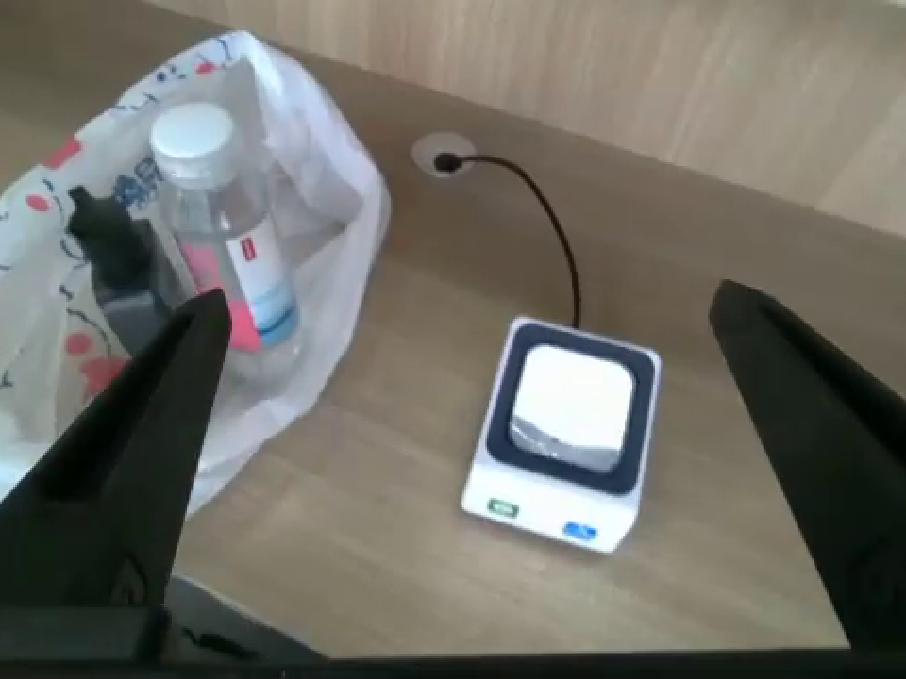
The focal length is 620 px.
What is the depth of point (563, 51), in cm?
51.2
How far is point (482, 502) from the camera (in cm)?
36.9
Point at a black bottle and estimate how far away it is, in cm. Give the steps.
Pixel: (116, 238)
Endpoints: (93, 276), (159, 249)
Span in pixels = sqrt((159 - 93)^2 + (276 - 249)^2) = 71 px
Physical span ≈ 4.0 cm
Depth = focal length * physical span / span in pixels = 620 * 4.0 / 71 = 34.9 cm
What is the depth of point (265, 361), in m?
0.40
